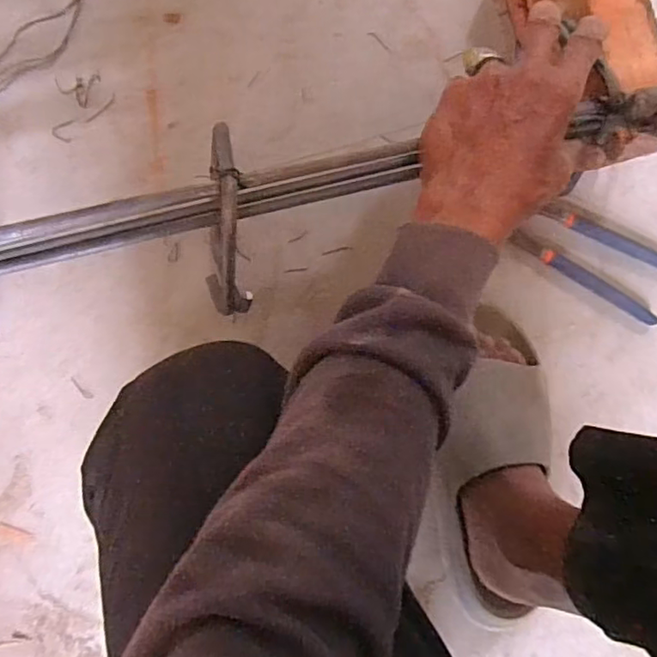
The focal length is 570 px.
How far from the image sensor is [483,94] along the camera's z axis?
13.25 inches

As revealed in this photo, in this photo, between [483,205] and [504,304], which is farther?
[504,304]

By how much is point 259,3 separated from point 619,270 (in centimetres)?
39.1

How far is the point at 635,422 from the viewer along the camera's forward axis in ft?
1.814

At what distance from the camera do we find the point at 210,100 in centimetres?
45.4

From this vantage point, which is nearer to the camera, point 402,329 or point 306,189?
point 402,329

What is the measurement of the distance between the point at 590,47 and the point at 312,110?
0.704ft

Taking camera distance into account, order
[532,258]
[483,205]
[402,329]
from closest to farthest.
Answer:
[402,329], [483,205], [532,258]

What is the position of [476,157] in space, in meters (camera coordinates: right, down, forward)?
(0.086, -0.100, 0.330)

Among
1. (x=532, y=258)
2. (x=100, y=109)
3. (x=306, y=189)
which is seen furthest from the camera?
(x=532, y=258)

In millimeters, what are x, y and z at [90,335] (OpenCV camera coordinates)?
(-193, 5, 461)

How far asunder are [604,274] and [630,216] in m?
0.067

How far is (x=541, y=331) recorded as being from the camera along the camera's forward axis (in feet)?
1.723

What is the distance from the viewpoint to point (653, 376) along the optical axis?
54.8 centimetres

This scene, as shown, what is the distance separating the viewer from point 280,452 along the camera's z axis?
257 millimetres

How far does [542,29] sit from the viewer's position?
354 mm

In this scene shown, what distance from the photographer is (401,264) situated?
0.314 m

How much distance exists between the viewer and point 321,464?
0.811ft

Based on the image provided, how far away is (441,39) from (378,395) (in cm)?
35.3

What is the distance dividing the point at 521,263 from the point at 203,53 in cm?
32.4

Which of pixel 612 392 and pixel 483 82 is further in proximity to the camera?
pixel 612 392

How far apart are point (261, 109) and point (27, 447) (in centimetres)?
33.3

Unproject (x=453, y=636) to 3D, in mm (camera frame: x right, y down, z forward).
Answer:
(109, 268, 535)
